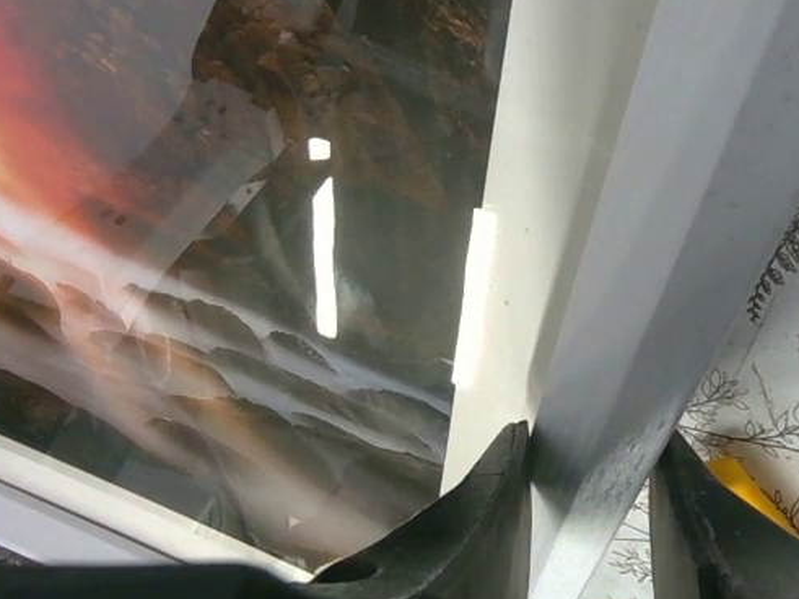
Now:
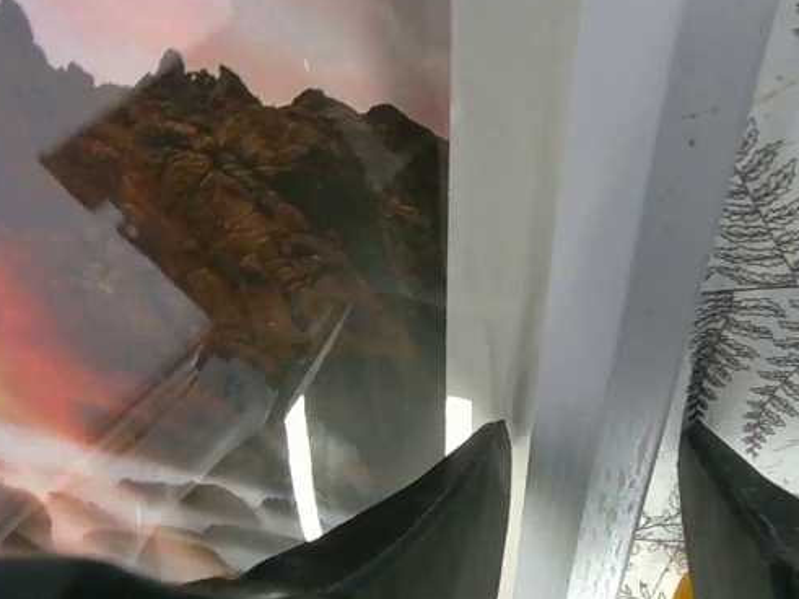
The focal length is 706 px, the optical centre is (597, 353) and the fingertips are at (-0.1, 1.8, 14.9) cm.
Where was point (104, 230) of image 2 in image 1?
out of view
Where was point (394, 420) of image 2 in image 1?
[415, 273]
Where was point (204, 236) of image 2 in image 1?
[218, 21]
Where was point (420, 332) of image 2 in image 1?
[454, 180]
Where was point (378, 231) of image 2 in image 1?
[420, 47]
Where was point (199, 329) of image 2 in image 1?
[208, 132]
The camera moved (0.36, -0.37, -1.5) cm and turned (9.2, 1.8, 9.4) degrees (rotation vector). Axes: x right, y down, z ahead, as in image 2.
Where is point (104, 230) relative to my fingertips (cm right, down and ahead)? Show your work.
In image 1: out of view, so can't triangulate
Depth by eye: about 14.2 cm
Right of the camera = (x - centre x) * depth / focal length = (104 - 597) * 14.2 / 706 = -9.9 cm
Down from the camera = (y - centre y) * depth / focal length = (230 - 353) * 14.2 / 706 = -2.5 cm
Offset = (right, down, depth) - fingertips = (-9.9, -2.5, 14.2) - (-0.1, 1.8, 14.9) = (-9.8, -4.3, -0.7) cm
Would closing now pinch that exact spot? no
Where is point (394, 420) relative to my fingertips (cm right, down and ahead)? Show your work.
In image 1: (415, 273)
Lens distortion: too large to triangulate
Depth by eye: about 16.0 cm
Right of the camera = (x - centre x) * depth / focal length = (394 - 597) * 16.0 / 706 = -4.6 cm
Down from the camera = (y - centre y) * depth / focal length = (420 - 353) * 16.0 / 706 = 1.5 cm
Offset = (right, down, depth) - fingertips = (-4.6, 1.5, 16.0) - (-0.1, 1.8, 14.9) = (-4.5, -0.3, 1.1) cm
Would closing now pinch that exact spot? maybe
